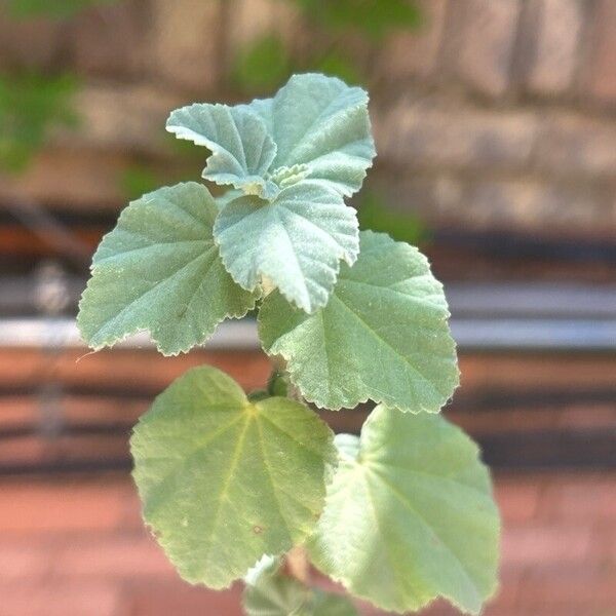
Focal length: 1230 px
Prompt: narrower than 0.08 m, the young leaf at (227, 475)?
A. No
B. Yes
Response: B

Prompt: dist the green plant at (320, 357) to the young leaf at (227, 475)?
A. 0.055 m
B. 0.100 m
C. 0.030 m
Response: A

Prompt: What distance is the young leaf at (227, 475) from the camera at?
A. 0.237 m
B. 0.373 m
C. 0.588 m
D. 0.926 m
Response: B

